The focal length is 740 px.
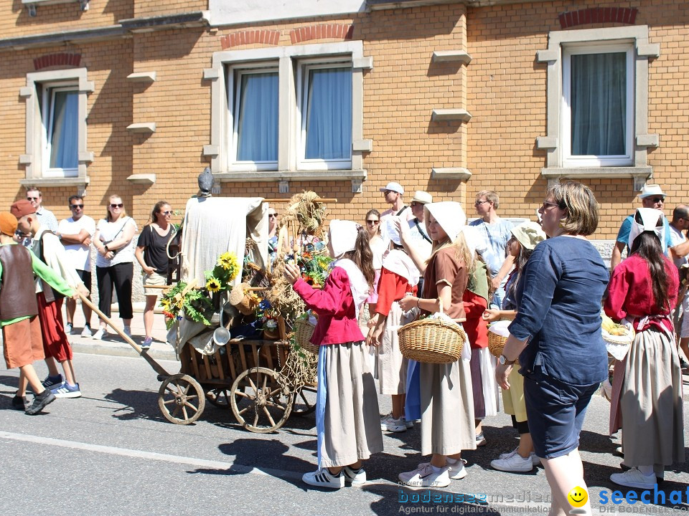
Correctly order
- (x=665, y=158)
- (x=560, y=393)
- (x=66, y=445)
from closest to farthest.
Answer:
(x=560, y=393), (x=66, y=445), (x=665, y=158)

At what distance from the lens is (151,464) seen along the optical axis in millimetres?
5731

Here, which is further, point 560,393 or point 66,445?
point 66,445

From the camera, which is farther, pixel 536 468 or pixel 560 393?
pixel 536 468

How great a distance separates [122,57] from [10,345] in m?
8.37

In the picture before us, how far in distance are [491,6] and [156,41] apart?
5.98 metres

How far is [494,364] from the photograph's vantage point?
6309mm

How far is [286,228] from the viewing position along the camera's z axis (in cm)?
656

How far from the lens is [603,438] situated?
6517 mm

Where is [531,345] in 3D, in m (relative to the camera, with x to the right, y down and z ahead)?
(1.02, 0.48, 4.05)

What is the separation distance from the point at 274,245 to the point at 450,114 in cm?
409

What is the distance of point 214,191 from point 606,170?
21.6 ft

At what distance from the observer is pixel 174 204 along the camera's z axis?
43.4 ft

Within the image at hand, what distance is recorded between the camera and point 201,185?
24.7 ft

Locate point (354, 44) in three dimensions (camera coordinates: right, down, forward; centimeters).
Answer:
(16, -352, 1216)

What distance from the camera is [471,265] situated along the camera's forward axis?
559 cm

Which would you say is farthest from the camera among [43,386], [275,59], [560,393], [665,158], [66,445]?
[275,59]

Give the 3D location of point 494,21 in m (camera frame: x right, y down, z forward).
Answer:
(2.35, -3.70, 11.58)

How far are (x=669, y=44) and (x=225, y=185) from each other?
7485mm

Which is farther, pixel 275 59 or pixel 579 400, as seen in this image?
pixel 275 59

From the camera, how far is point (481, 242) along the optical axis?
6.07m

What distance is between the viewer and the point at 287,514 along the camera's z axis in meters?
4.74

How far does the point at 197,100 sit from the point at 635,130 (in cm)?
733
